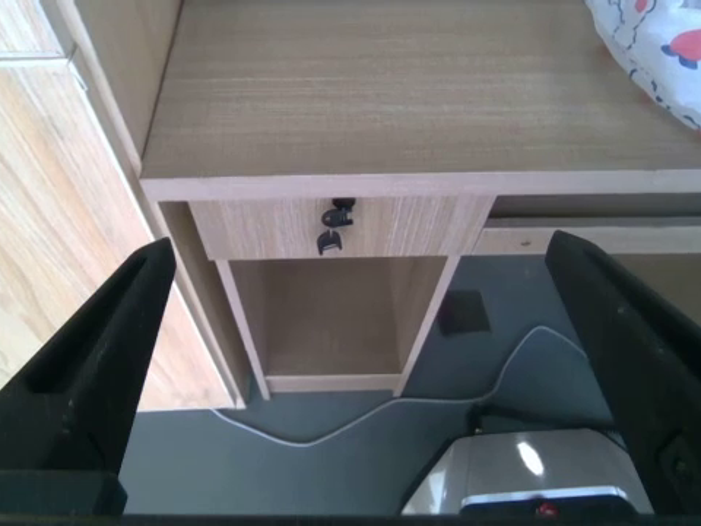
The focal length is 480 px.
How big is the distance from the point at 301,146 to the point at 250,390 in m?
0.734

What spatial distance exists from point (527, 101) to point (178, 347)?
559 mm

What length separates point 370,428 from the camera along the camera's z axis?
999 millimetres

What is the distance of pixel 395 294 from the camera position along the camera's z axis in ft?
3.240

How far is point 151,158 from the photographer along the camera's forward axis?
1.333 ft

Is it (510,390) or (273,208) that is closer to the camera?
(273,208)

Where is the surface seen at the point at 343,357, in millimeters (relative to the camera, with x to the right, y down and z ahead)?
(-13, 192, 959)

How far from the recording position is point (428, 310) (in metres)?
0.707

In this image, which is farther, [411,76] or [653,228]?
[653,228]

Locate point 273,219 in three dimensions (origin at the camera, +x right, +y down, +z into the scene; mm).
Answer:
(-76, -41, 472)

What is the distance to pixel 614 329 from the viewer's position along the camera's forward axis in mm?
106

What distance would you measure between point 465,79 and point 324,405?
29.25 inches

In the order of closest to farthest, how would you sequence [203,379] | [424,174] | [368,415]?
1. [424,174]
2. [203,379]
3. [368,415]

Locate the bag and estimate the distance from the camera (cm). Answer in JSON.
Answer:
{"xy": [694, 66], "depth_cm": 38.6}

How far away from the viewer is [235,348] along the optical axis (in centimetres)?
84.1

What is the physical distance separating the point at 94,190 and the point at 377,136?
254 mm

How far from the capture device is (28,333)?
2.081 feet

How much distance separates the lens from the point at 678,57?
386 millimetres

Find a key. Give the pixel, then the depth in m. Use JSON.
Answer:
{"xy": [335, 218], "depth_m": 0.448}
